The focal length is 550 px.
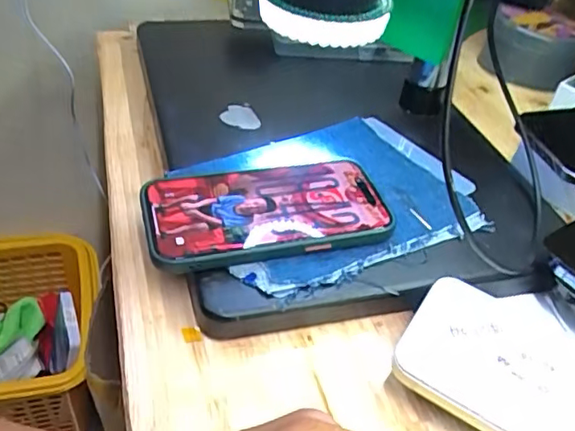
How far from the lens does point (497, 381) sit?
0.274m

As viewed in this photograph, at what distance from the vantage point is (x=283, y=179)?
354mm

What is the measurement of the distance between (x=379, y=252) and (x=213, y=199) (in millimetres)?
104

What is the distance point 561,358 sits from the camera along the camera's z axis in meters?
0.290

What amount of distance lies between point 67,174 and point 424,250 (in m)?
0.599

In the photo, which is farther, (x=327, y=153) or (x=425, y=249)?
(x=327, y=153)

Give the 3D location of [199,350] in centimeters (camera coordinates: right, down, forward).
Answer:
(-4.7, 7.3, 29.7)

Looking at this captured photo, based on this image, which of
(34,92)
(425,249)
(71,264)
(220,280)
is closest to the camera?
(220,280)

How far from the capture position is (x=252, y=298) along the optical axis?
30.1cm

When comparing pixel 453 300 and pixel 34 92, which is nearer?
pixel 453 300

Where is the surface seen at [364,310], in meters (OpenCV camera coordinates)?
(0.045, 0.055, 0.323)

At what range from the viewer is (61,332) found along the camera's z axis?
2.487ft

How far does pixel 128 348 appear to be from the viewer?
0.293m

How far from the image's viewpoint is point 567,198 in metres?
0.405

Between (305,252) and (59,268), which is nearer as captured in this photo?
(305,252)

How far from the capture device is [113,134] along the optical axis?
1.402ft

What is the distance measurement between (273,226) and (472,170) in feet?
0.552

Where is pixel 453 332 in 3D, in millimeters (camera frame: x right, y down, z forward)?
(86, 61, 292)

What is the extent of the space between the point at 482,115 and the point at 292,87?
17.7 cm

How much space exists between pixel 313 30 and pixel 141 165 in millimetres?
209

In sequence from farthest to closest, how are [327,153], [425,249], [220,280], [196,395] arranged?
[327,153], [425,249], [220,280], [196,395]

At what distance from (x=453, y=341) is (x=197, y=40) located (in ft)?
1.310

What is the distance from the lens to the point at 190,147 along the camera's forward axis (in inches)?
17.14
